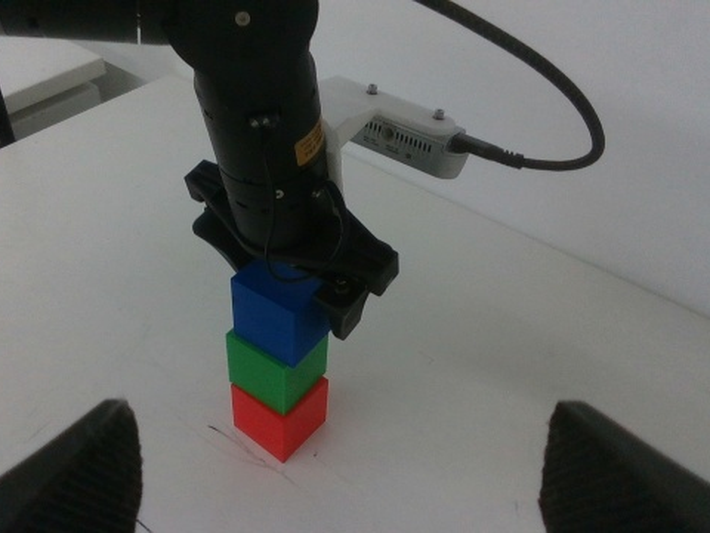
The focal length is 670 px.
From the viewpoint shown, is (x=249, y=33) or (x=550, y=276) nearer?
(x=249, y=33)

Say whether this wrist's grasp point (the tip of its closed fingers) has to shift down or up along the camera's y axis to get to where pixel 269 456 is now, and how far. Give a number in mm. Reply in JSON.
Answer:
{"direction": "down", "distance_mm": 109}

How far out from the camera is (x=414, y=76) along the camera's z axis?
26.71 inches

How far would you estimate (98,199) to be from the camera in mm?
694

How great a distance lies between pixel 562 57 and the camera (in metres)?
0.583

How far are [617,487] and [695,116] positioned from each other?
20.80 inches

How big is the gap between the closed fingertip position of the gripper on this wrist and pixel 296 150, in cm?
20.0

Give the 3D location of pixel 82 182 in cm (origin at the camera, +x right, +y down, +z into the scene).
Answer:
(-29.6, -9.1, 71.1)

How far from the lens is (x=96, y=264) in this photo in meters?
0.623

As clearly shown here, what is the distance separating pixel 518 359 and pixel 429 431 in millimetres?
112

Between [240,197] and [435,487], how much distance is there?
10.93 inches

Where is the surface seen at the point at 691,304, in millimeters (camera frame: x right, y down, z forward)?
(309, 35, 641)

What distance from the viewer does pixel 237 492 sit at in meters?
0.470

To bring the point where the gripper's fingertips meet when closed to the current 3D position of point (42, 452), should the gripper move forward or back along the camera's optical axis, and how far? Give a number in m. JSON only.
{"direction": "back", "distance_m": 0.028}

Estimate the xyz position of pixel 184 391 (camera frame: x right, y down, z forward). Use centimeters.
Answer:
(-13.7, 10.0, 52.9)

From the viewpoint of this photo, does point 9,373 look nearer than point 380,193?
Yes

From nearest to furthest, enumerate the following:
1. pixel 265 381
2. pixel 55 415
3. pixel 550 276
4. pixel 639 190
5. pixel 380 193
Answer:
pixel 265 381
pixel 55 415
pixel 639 190
pixel 550 276
pixel 380 193

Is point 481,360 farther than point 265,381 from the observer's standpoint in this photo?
Yes

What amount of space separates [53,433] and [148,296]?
15.0cm

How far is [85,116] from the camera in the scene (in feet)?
2.657

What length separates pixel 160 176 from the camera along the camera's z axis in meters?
0.728

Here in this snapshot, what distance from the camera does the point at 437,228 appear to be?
69.8cm

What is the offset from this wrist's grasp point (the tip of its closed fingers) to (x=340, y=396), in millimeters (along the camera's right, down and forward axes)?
(-10, 72, 419)

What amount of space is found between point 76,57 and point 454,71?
56.1cm

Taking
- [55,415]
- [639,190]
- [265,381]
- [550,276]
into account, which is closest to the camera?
[265,381]

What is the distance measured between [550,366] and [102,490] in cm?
52.9

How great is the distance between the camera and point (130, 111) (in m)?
0.823
